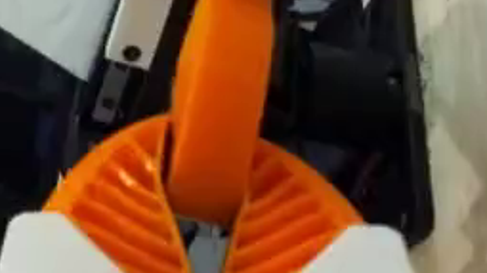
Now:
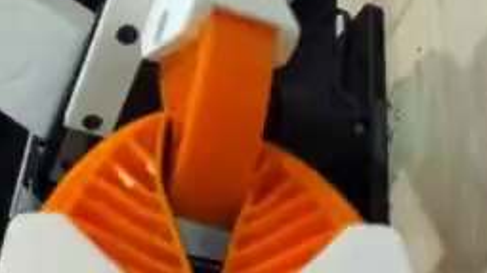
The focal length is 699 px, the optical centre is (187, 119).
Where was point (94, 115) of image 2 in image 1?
[133, 46]
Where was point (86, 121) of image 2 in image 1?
[126, 52]
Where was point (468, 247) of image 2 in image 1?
out of view
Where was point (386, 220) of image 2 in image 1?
[427, 166]
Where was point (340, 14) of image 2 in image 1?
out of view
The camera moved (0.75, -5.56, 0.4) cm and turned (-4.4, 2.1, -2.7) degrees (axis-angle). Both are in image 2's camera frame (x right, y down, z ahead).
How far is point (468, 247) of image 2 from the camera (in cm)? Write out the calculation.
In image 1: out of view, so can't triangulate
Estimated depth ~ 32.5 cm
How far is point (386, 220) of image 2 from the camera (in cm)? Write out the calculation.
In image 1: (427, 166)
Lens distortion: small
Corrected for the turn = (427, 166) rotated by (4.4, -2.1, 2.7) degrees = (397, 123)
Disparity in y = 123 - 220 = -97 px
Pixels from centre = 123 - 119 = 4 px
Depth = (focal length * move down - pixels from centre * move ahead) / disparity = (699 * (-5.56) - 4 * 0.4) / (-97) = (-3886.44 - 1.6) / (-97) = -3888.04 / (-97) = 40.1 cm
